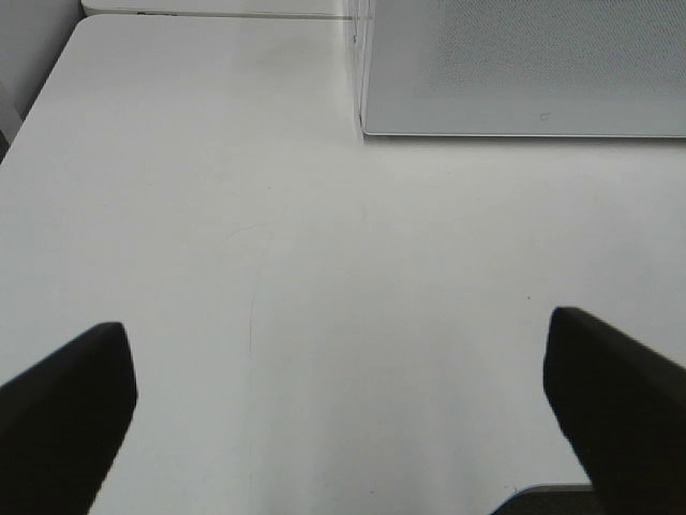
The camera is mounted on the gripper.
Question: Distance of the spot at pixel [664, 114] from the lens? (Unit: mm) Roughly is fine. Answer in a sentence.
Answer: The camera sees the spot at pixel [664, 114] at a depth of 526 mm.

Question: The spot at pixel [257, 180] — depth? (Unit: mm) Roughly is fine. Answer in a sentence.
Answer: From the viewpoint of this photo, the spot at pixel [257, 180] is 505 mm away.

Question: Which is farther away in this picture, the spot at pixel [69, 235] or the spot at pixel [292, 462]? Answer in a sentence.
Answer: In this photo, of the spot at pixel [69, 235] and the spot at pixel [292, 462], the more distant one is the spot at pixel [69, 235].

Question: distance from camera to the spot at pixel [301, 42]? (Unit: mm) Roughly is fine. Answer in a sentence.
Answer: The z-distance from the camera to the spot at pixel [301, 42] is 664 mm.

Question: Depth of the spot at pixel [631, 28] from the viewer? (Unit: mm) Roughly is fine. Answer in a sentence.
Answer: The spot at pixel [631, 28] has a depth from the camera of 456 mm.

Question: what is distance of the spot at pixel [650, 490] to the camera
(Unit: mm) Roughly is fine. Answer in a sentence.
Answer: Seen from the camera, the spot at pixel [650, 490] lies at a depth of 87 mm.

